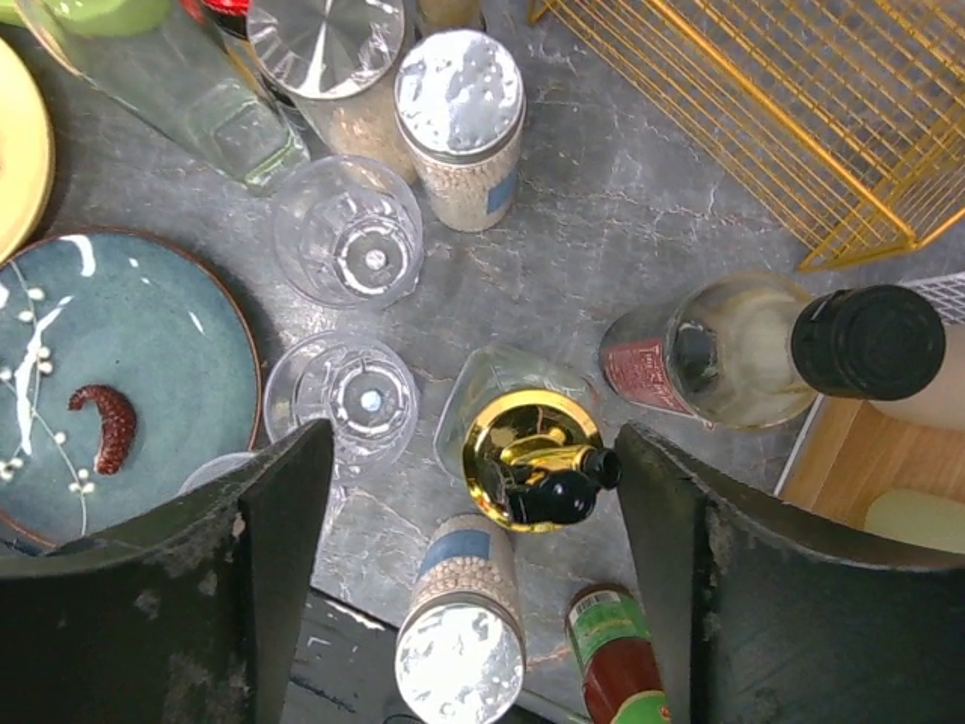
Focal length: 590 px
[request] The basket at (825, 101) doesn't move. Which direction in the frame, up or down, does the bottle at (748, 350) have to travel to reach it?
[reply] up
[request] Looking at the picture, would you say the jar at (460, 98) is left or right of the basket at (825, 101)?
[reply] left
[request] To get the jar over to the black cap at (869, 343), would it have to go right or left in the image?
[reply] right
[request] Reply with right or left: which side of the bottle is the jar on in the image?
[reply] left
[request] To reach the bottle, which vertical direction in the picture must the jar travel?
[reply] down
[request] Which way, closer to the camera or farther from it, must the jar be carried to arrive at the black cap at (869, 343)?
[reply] closer
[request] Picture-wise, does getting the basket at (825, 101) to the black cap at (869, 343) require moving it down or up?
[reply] down
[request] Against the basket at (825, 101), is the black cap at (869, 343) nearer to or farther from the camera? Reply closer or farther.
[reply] closer
